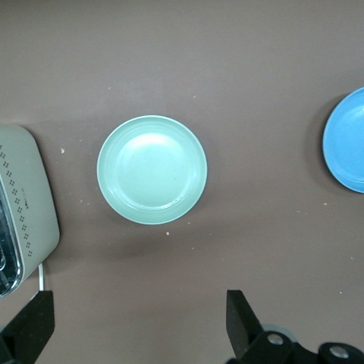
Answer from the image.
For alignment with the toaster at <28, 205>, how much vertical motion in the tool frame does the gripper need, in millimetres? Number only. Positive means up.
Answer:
+7
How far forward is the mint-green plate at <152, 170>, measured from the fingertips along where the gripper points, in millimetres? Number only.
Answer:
394
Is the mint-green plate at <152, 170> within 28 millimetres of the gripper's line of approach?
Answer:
no
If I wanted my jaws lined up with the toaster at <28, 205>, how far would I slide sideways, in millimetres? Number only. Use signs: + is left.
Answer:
+189
